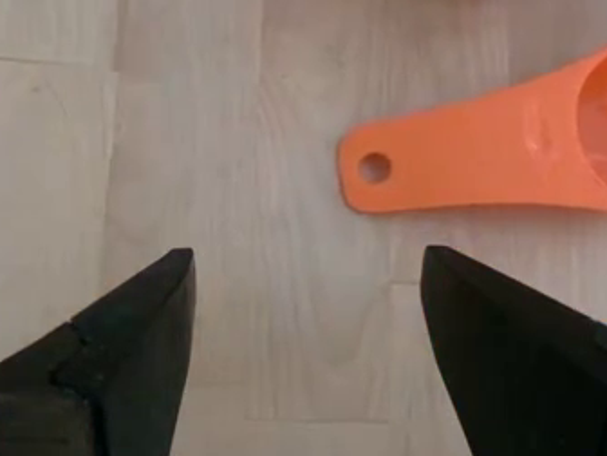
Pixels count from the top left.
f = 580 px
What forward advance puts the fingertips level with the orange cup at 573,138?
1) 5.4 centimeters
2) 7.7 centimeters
2) 7.7 centimeters
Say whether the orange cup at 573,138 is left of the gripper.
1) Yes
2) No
2) No
